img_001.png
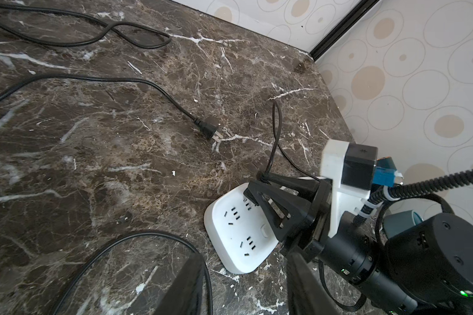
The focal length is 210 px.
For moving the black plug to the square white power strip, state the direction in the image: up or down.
down
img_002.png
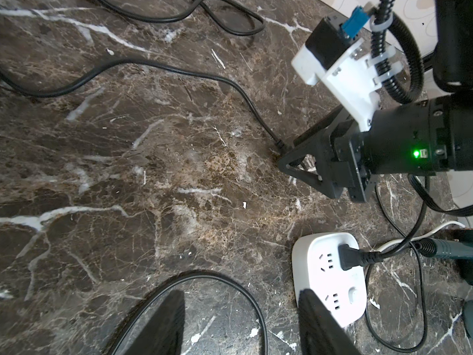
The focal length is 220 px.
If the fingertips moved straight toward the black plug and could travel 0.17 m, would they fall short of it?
yes
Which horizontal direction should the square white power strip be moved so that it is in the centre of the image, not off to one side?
left
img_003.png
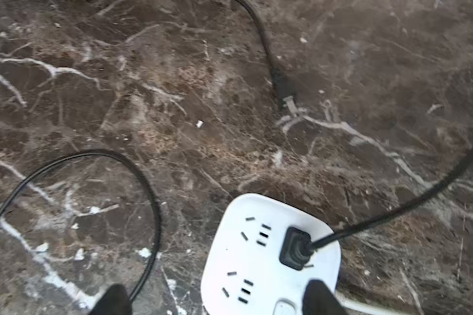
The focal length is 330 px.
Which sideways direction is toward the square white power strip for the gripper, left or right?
right
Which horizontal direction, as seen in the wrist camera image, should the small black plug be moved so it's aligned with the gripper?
left
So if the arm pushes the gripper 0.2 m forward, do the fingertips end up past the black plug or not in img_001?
no
